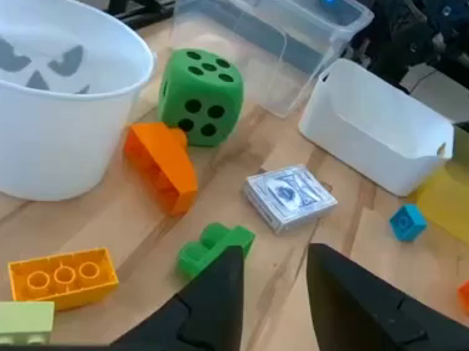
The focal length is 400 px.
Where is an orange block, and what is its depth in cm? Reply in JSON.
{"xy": [154, 149], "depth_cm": 37.6}
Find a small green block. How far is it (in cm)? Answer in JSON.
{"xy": [197, 253], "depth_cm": 31.8}
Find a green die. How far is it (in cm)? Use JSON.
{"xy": [201, 98], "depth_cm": 40.9}
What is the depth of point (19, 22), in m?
0.329
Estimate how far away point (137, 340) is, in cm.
5.9
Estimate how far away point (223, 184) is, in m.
0.428
